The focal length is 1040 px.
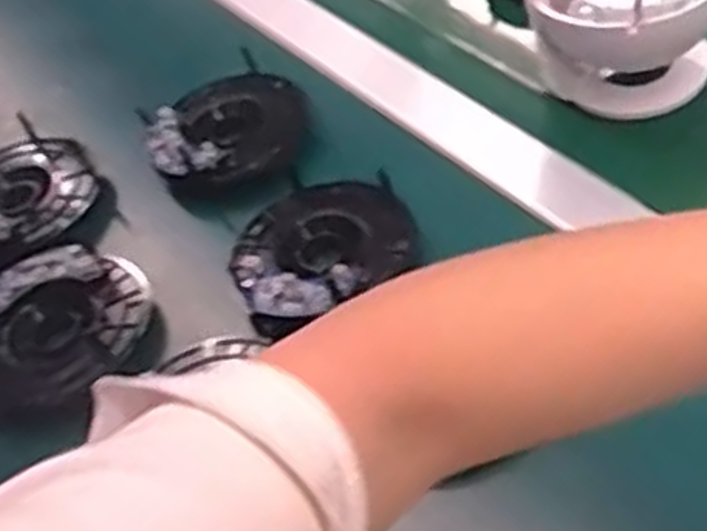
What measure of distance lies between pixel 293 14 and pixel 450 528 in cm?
98.4

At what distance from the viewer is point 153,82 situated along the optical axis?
842 mm

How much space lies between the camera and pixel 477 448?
30.5cm

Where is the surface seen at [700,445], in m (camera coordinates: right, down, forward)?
(0.150, 0.078, 0.436)

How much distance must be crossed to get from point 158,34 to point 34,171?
0.625ft

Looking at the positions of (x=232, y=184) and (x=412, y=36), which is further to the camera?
(x=412, y=36)

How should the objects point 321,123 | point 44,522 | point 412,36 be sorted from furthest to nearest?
point 412,36 > point 321,123 > point 44,522

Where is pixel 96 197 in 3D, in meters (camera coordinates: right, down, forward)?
(-0.156, -0.042, 0.665)

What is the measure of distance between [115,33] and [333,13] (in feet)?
2.079

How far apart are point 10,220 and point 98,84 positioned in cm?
19.6

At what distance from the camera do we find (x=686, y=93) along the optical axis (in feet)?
1.995

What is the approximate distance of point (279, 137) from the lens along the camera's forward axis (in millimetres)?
647

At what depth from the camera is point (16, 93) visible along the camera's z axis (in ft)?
2.597

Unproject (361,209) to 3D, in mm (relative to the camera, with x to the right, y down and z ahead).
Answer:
(5, -31, 582)

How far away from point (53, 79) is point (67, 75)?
10 mm

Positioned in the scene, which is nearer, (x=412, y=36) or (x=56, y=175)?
(x=56, y=175)

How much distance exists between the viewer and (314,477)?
0.264 meters

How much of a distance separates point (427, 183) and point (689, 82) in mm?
172

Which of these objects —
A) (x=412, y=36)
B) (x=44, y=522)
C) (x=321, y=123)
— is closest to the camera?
(x=44, y=522)

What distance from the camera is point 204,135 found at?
66.3cm

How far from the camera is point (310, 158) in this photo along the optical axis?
2.077ft

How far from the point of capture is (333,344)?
0.971 ft
